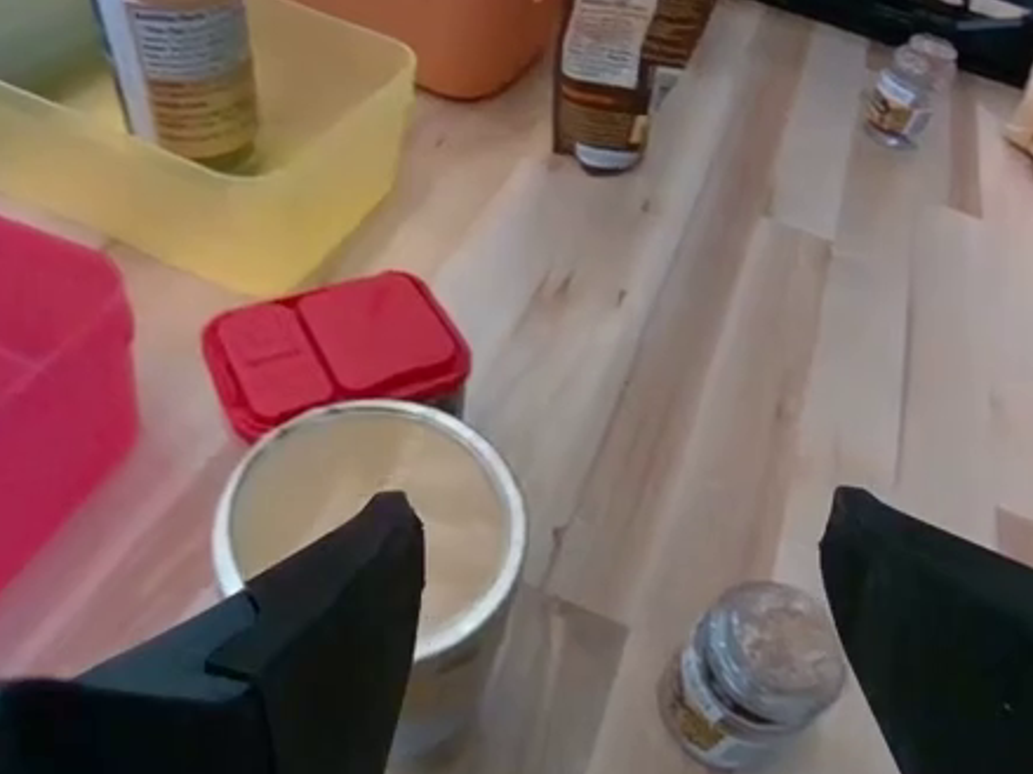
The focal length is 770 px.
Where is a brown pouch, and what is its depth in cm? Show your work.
Location: (641, 5)
Endpoints: (561, 37), (679, 77)
Size in pixels = √((679 − 561)² + (77 − 37)²) = 125 px
Real size ≈ 6.6 cm
Depth = focal length × real size ÷ size in pixels = 770 × 6.6 ÷ 125 = 40.7 cm
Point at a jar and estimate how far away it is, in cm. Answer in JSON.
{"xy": [756, 676], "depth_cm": 20.1}
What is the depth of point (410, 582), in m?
0.09
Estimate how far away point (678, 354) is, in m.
0.35
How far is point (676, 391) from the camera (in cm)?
33.5
